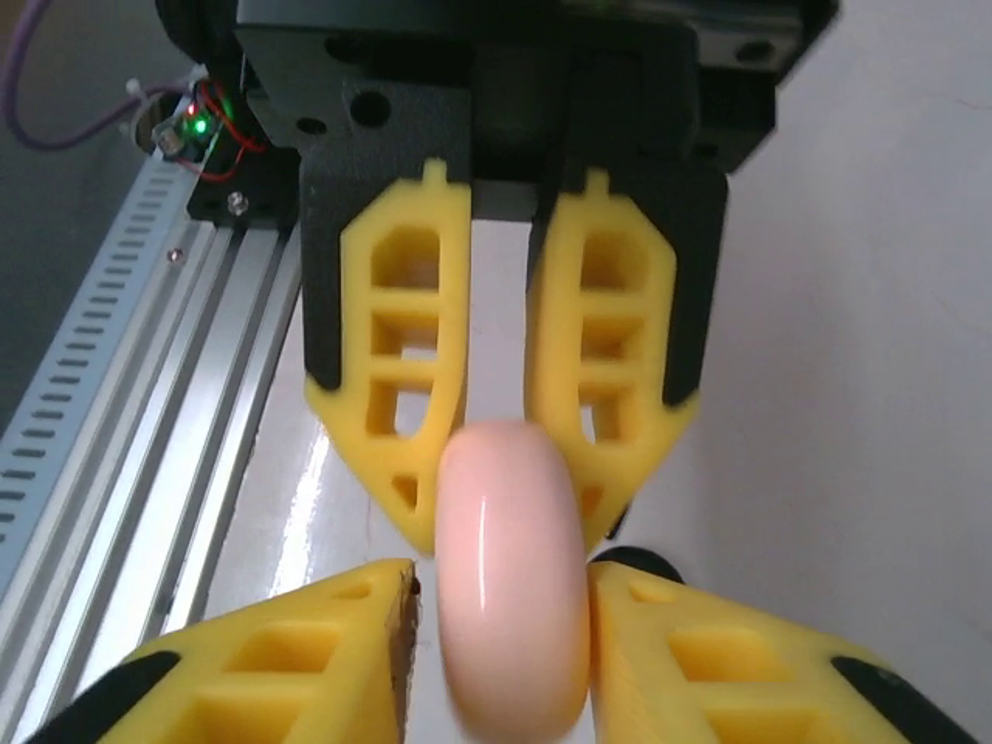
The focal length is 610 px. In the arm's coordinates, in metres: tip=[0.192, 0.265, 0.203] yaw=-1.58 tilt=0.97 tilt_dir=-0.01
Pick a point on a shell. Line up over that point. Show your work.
Shell: at (512, 527)
Where the gripper would land: (501, 590)
Error right in the picture ≈ 0.001 m
Error up in the picture ≈ 0.004 m
Picture right, in the arm's axes = (cos(yaw), sin(yaw)) = (cos(-1.58), sin(-1.58)) = (-0.009, -1.000)
Picture up, in the arm's axes = (-sin(yaw), cos(yaw)) = (1.000, -0.009)
Move = error right × picture right + error up × picture up = 0.001 × (-0.009, -1.000) + 0.004 × (1.000, -0.009) = (0.004, -0.001) m
New position = tip + move = (0.192, 0.265) + (0.004, -0.001) = (0.196, 0.264) m
Length of the move = √(0.004² + (-0.001)²) = 0.004 m
Lined up already (within 0.02 m)? 0.004 < 0.02, so yes
